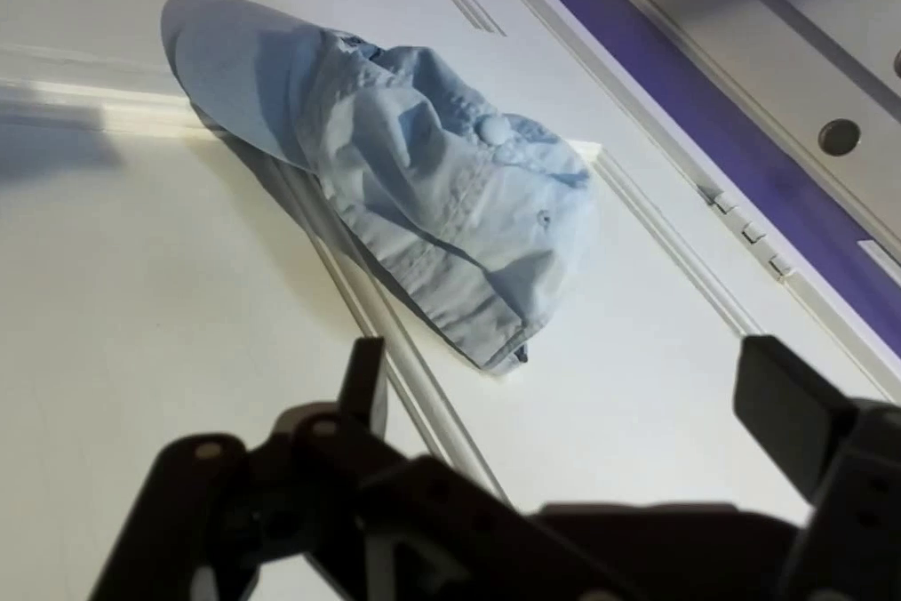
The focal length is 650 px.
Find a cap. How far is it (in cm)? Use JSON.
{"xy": [434, 184], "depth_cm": 28.7}
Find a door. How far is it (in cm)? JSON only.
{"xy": [88, 333], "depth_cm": 25.3}
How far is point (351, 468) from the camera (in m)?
0.102
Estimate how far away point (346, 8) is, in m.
0.560
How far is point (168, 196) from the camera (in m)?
0.320
